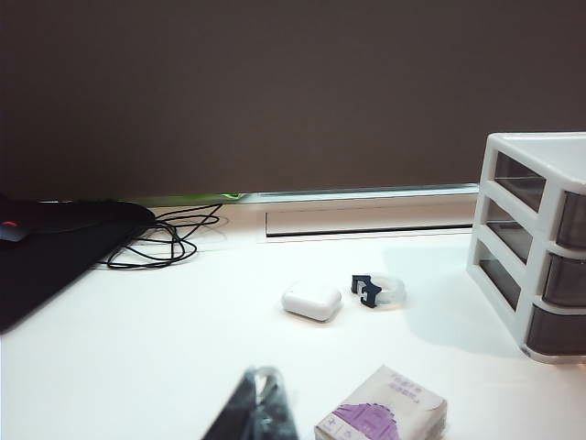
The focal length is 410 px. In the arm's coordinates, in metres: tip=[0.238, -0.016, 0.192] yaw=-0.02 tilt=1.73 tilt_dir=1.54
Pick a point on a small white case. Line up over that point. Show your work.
Small white case: at (311, 301)
Going straight down, the gripper lands: below the picture
Gap right in the picture ≈ 0.012 m
Gap up in the picture ≈ 0.280 m
Picture right, in the arm's axes = (cos(yaw), sin(yaw)) = (cos(-0.02), sin(-0.02)) = (1.000, -0.020)
Picture up, in the arm's axes = (-sin(yaw), cos(yaw)) = (0.020, 1.000)
Move = gap right · picture right + gap up · picture up = 0.012 · (1.000, -0.020) + 0.280 · (0.020, 1.000) = (0.018, 0.280) m
Target = tip + move = (0.238, -0.016) + (0.018, 0.280) = (0.256, 0.264) m
Length of the move = √(0.018² + 0.280²) = 0.281 m
Lined up before moving (within 0.02 m)? 0.281 ≥ 0.02, so no
